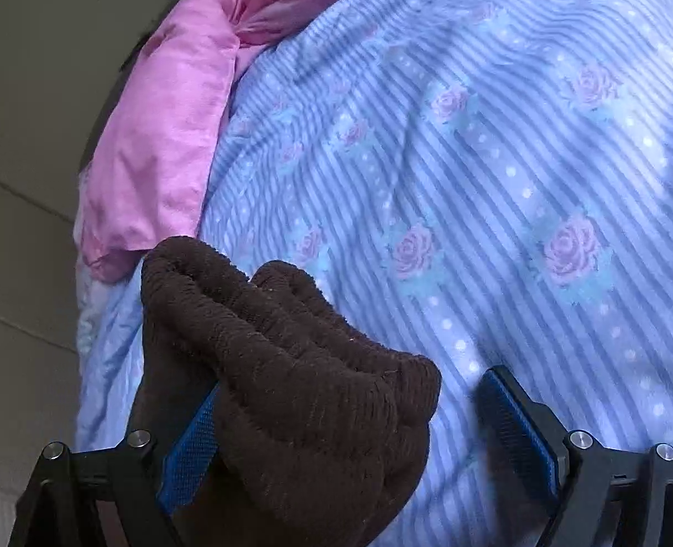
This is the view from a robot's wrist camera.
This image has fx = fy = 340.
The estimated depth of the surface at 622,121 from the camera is 0.079m.
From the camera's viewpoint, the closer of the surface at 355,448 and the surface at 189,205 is the surface at 355,448.
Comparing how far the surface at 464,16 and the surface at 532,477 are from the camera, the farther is the surface at 464,16.
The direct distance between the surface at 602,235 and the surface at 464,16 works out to 0.156m.
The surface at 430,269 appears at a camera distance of 0.123m.
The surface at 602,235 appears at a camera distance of 0.080m.
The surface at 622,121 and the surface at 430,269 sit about 0.095m from each other.
